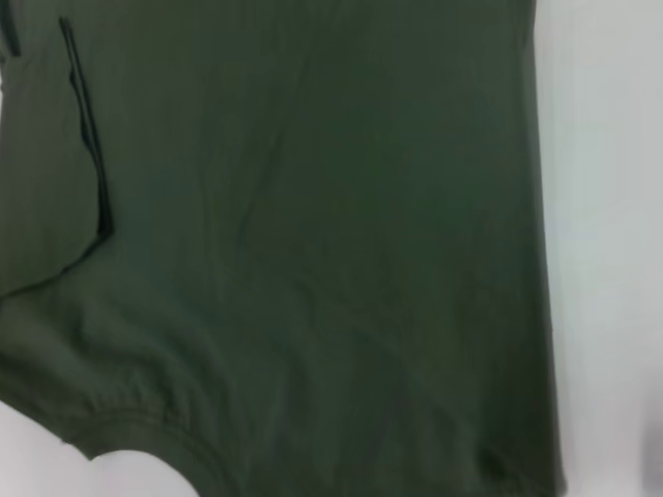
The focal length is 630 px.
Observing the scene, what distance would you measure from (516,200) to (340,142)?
9.1cm

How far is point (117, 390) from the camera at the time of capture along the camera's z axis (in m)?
0.410

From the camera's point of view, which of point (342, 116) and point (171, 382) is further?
point (171, 382)

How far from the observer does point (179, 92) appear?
1.237ft

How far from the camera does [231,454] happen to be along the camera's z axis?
0.343 m

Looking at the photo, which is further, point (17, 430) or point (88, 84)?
point (17, 430)

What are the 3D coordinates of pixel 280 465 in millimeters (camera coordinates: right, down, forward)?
(-29, 109, 318)

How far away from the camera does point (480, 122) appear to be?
248mm

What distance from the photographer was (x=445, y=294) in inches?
10.10

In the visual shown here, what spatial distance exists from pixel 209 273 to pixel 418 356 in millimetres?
144

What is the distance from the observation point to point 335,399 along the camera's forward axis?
0.294 meters

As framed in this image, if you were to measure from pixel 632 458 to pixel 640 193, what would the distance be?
89 mm

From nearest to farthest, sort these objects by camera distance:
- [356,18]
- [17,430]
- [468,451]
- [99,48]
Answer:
[468,451] < [356,18] < [99,48] < [17,430]

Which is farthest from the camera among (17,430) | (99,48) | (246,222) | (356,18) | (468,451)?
(17,430)

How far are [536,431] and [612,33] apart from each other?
5.67 inches

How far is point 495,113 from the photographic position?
0.799ft

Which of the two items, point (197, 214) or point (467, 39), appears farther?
point (197, 214)

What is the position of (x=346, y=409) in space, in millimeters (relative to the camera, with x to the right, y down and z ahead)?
(4, 73, 289)

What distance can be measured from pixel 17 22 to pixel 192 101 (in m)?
0.260

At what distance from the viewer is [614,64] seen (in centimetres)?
21.7

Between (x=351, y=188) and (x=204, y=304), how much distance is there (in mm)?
124

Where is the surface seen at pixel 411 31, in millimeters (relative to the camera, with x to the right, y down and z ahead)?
(31, -92, 267)

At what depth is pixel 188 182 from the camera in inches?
14.56
